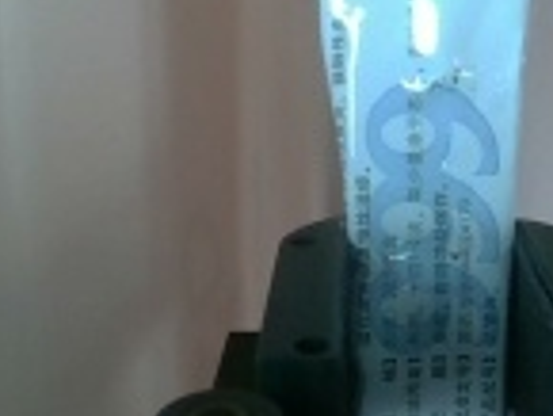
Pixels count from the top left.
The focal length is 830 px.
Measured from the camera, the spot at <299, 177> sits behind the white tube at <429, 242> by 10.0 centimetres.
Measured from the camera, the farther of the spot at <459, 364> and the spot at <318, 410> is the spot at <459, 364>.
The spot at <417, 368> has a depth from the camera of 9.7 centimetres.
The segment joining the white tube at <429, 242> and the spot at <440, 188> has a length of 0.6 centimetres.
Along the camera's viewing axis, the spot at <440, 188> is 9.2 centimetres out.
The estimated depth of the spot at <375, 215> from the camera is 9.4 centimetres.
